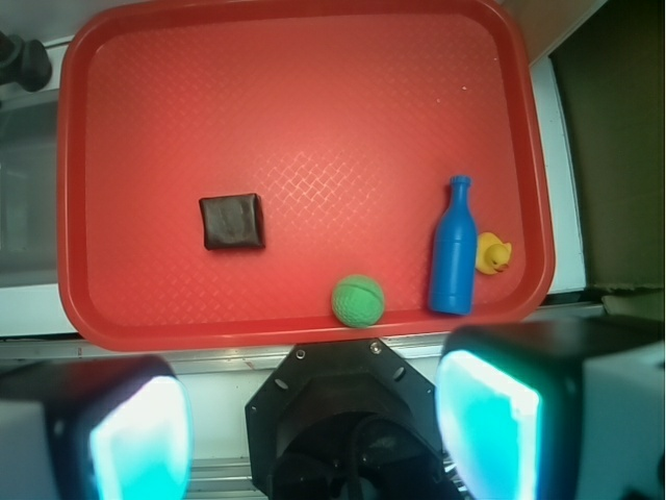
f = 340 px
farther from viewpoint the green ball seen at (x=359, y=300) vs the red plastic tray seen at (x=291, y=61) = red plastic tray
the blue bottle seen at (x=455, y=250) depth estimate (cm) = 26.5
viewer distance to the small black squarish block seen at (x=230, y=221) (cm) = 27.2
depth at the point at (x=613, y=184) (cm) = 26.7
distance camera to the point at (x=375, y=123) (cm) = 29.9
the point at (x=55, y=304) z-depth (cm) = 28.7
